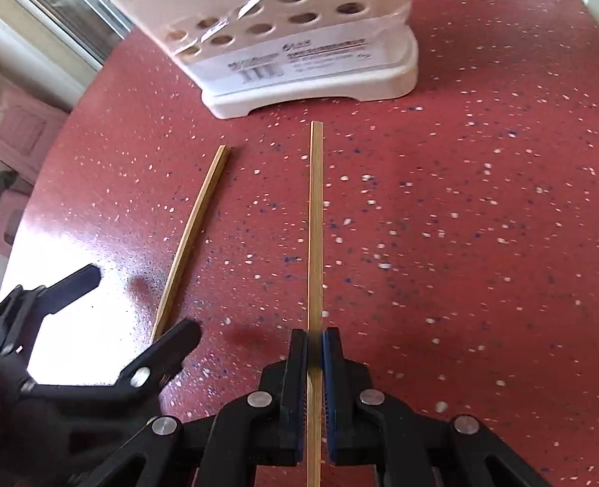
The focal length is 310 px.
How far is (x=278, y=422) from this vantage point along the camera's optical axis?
6.5cm

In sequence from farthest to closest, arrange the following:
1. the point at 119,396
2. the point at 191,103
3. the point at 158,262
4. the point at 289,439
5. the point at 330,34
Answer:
the point at 191,103 > the point at 158,262 > the point at 330,34 > the point at 119,396 > the point at 289,439

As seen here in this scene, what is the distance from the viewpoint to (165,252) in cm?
18.8

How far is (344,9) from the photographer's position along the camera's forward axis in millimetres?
112

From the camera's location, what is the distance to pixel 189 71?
164 mm

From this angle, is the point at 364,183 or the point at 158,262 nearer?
the point at 364,183

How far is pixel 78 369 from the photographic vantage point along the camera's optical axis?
192mm

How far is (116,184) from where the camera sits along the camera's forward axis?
240 mm

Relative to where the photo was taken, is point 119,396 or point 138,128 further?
point 138,128

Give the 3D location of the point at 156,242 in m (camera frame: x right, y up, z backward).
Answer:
(-0.097, 0.002, -0.194)

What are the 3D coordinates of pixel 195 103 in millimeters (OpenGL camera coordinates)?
(-88, 119, -233)

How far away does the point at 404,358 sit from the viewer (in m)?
0.121

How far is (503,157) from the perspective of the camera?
13.1cm

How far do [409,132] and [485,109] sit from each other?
5.1cm

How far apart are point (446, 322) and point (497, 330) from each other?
24 mm

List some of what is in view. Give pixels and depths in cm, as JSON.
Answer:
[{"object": "pink utensil holder", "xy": [299, 45], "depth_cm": 13.5}]

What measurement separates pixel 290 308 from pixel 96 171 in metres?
0.265

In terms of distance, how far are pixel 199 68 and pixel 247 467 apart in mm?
195
